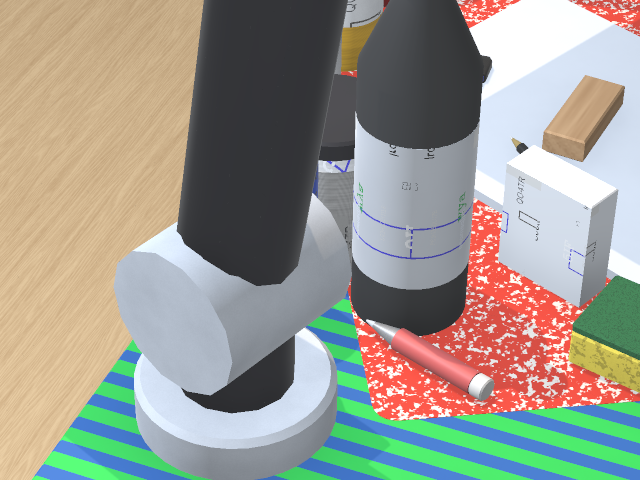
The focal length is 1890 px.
| closest between the marker seen at (436, 360) and the block seen at (583, 118) | The marker. |
| far object pixel (346, 59) vs the box seen at (557, 225) | Pixel (346, 59). |
| closest to lens, pixel (435, 363) or pixel (195, 19) | Pixel (435, 363). |
